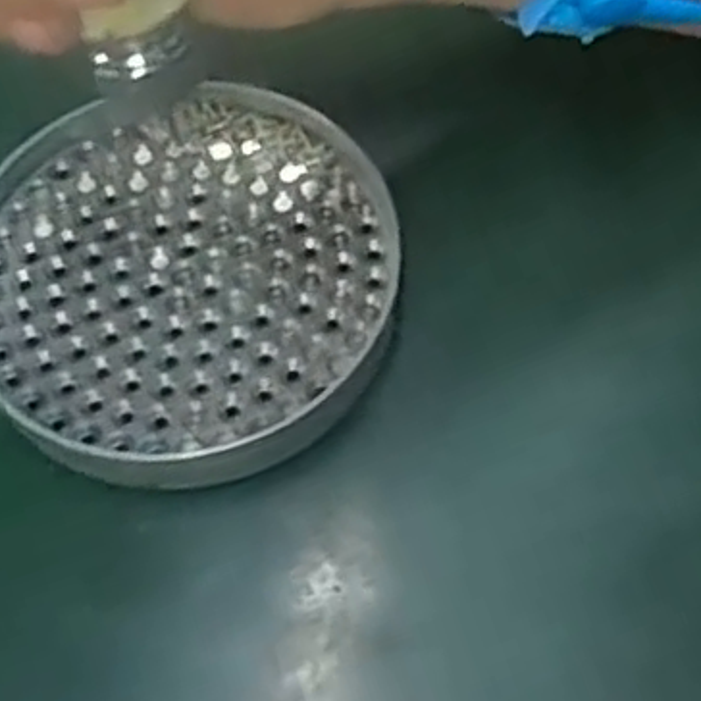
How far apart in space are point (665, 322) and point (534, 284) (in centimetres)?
3.8

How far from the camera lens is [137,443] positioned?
0.970ft

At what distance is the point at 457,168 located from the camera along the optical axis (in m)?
0.344

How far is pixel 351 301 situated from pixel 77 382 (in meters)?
0.073

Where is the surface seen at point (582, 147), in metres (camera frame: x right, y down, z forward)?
(0.070, -0.062, 0.347)

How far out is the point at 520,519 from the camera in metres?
0.309

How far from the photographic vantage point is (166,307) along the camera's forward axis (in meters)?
0.313

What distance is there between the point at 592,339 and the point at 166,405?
0.118 m

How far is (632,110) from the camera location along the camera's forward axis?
34.9cm

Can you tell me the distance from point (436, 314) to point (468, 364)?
0.058 feet

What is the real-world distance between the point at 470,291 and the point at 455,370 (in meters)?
0.025

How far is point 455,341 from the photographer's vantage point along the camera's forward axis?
1.079ft

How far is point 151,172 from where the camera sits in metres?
0.334

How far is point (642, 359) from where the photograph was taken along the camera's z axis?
0.322m

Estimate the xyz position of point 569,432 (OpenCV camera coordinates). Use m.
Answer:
(0.059, 0.022, 0.316)

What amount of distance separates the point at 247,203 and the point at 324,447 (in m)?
0.073

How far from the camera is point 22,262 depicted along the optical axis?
0.320 meters

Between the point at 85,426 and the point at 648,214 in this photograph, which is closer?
the point at 85,426

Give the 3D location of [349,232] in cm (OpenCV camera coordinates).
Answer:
(0.0, -3.3, 32.3)

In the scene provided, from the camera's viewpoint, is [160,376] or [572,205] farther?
[572,205]
